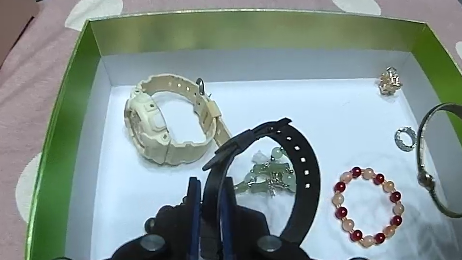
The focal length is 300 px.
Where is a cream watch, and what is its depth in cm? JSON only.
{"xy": [145, 122], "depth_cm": 17.6}
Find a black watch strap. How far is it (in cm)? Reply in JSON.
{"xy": [279, 131], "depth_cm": 13.8}
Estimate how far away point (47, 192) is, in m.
0.124
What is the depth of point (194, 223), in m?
0.084
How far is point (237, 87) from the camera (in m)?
0.242
